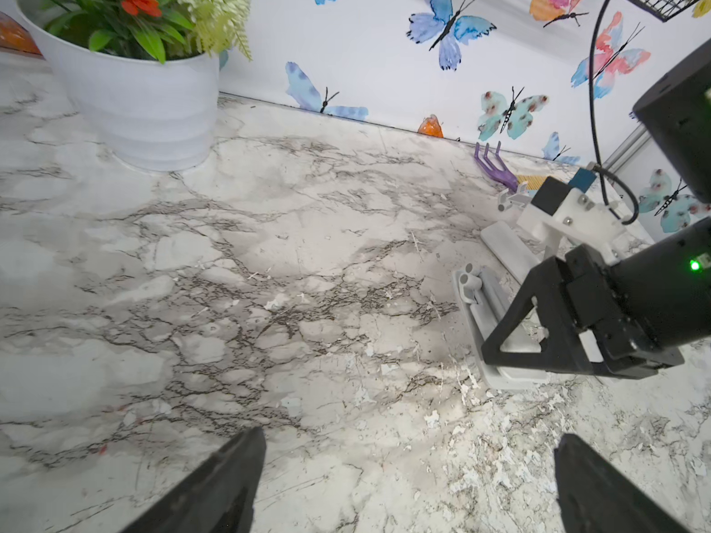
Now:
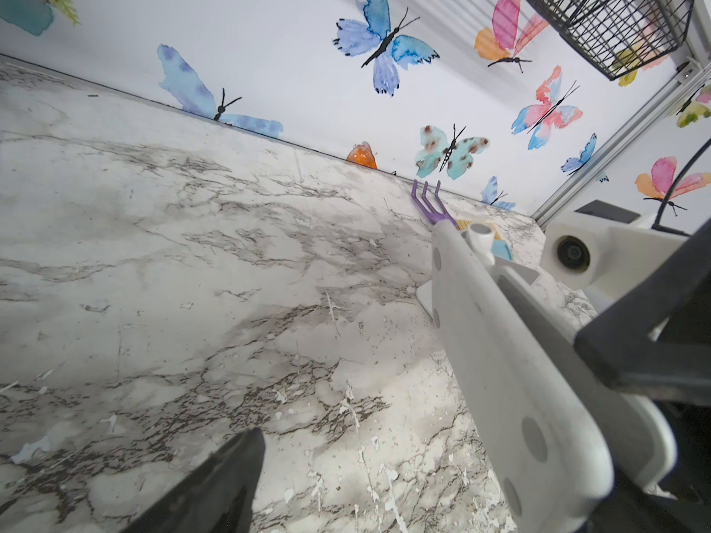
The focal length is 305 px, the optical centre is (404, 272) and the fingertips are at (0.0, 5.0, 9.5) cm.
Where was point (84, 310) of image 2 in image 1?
[277, 238]
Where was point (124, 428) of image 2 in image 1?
[308, 300]
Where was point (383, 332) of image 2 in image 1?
[455, 261]
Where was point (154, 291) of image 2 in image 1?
[308, 228]
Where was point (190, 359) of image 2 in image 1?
[334, 268]
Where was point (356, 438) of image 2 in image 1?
[439, 325]
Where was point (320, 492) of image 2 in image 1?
[418, 351]
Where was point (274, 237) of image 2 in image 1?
[372, 194]
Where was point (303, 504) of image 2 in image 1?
[408, 355]
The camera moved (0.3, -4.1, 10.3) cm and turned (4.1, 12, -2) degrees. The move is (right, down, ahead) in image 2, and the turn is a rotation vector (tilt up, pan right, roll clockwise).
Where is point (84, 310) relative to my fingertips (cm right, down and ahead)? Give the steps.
Same point in image 1: (277, 238)
Lens distortion: small
Without the rotation = (277, 238) rotated by (-4.1, -12, 2) degrees = (196, 251)
Disparity in x = 196 - 84 = 112 px
Pixels from centre = 196 - 404 = -208 px
Depth = (focal length * move right - pixels from centre * move ahead) / disparity = (305 * 0.3 - (-208) * 10.3) / 112 = (91.5 - (-2142.4)) / 112 = 2233.9 / 112 = 19.9 cm
Right of the camera ≈ -20.9 cm
Down from the camera ≈ 2.3 cm
From the fingertips = (right, down, depth) - fingertips = (-20.9, 2.3, 19.9) - (0.0, 5.0, 9.5) = (-20.9, -2.7, 10.4) cm
Between the fingers? no
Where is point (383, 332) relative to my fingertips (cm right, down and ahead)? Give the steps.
Same point in image 1: (455, 261)
Lens distortion: small, but non-square pixels can throw off triangulation
Depth ≈ 31.4 cm
Right of the camera ≈ -2.1 cm
Down from the camera ≈ 5.8 cm
From the fingertips = (right, down, depth) - fingertips = (-2.1, 5.8, 31.4) - (0.0, 5.0, 9.5) = (-2.1, 0.8, 21.9) cm
Between the fingers? no
